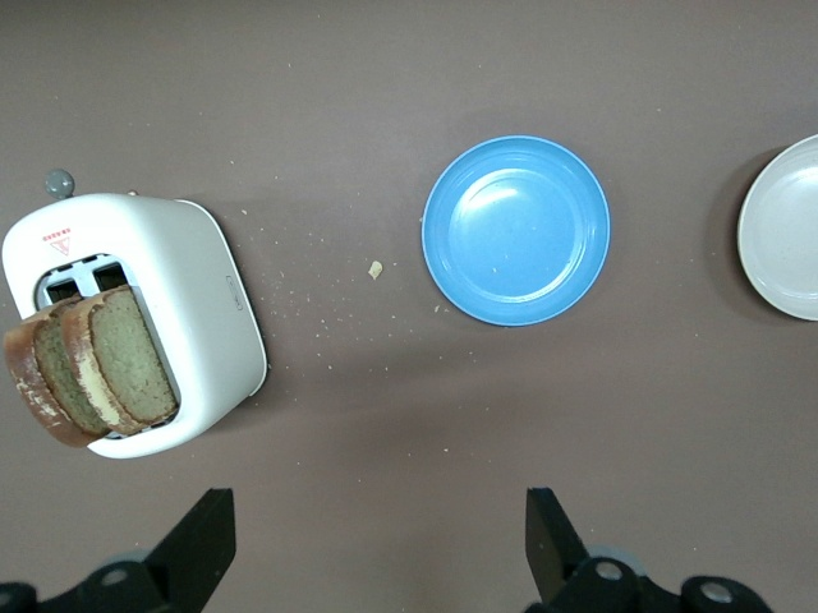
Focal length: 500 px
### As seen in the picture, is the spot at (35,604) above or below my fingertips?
below

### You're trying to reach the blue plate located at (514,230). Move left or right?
right

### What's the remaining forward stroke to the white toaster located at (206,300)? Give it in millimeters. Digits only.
292

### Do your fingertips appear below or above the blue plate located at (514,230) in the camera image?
below

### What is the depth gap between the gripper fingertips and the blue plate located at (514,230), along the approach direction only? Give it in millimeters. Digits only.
382

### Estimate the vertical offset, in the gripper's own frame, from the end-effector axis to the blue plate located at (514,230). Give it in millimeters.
up 117

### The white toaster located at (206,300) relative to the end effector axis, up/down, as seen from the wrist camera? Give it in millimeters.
up 47

